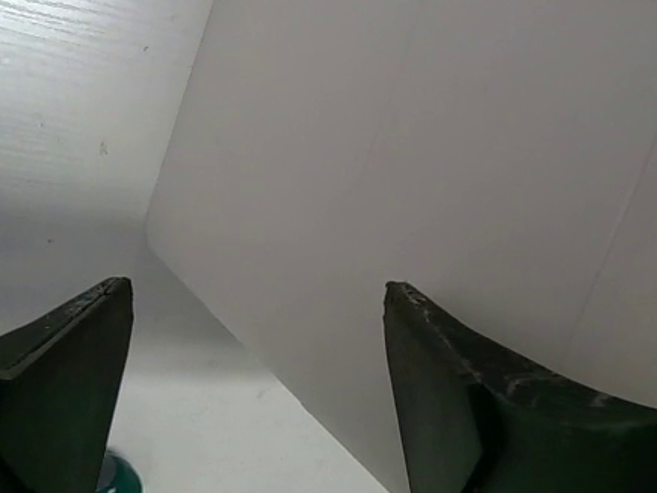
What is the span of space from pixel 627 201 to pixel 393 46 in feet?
0.279

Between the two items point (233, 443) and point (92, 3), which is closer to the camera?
point (92, 3)

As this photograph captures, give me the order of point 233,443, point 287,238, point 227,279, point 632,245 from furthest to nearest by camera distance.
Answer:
point 233,443 > point 227,279 > point 287,238 > point 632,245

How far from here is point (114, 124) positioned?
0.916ft

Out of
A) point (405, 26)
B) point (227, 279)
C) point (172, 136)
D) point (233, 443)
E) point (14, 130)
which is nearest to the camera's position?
point (405, 26)

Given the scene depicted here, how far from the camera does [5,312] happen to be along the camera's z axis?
27.8 cm

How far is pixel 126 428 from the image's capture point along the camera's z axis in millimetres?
339

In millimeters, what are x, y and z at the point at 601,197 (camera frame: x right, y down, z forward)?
(55, -10, 123)

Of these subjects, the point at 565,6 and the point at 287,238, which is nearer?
the point at 565,6

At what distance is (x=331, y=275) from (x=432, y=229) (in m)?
0.042

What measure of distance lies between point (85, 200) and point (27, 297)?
0.056m

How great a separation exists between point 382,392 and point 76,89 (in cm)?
20.0

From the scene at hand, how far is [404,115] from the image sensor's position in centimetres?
16.8

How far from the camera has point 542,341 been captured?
12.9 cm

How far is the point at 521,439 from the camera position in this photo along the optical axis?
6.7 centimetres

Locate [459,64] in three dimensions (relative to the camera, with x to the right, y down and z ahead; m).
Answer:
(0.034, -0.047, 0.156)

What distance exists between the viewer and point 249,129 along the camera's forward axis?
0.235 m

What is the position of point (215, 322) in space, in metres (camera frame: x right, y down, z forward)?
(-0.068, 0.045, 0.350)

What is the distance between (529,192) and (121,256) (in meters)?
0.227

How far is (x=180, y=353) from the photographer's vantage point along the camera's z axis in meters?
0.343

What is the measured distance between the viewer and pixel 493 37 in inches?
5.87

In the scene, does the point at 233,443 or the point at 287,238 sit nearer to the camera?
the point at 287,238

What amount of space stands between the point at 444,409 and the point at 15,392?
0.214 feet
